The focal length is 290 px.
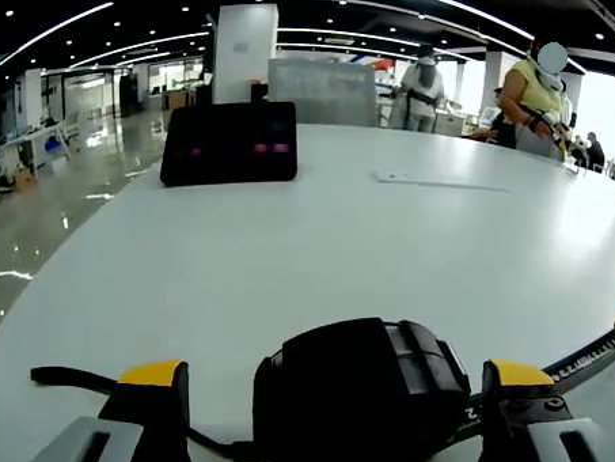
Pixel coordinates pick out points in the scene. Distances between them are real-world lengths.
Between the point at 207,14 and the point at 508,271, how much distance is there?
19.010 feet

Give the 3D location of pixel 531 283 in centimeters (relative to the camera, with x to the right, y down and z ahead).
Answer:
(23.7, 5.7, 23.6)

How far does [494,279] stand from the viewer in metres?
0.245

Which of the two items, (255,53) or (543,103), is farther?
(255,53)

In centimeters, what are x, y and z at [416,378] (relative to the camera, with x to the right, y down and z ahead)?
(3.1, 4.4, 7.2)

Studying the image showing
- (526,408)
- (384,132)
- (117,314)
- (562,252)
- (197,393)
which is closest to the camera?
(526,408)

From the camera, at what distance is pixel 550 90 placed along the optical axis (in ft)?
3.264

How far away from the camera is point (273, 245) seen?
11.65 inches

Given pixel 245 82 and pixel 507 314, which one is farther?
pixel 245 82

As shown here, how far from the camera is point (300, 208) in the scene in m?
0.374

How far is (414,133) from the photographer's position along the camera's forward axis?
3.342 ft

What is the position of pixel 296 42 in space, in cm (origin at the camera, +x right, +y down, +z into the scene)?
(-37.4, -413.8, 539.8)

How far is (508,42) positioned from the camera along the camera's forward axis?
361.8 cm

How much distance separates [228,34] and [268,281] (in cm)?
521.0

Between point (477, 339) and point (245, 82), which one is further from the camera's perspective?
point (245, 82)

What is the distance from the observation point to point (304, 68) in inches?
40.80

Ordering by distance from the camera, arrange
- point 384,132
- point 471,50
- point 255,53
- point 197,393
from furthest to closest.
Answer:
1. point 471,50
2. point 255,53
3. point 384,132
4. point 197,393

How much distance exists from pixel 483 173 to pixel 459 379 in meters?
0.678

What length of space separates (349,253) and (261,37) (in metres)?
5.158

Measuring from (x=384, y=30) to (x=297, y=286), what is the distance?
22.120 ft

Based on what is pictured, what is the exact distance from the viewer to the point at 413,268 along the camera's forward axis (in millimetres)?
265

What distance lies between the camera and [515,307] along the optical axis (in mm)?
207

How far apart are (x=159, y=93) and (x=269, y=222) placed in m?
6.096
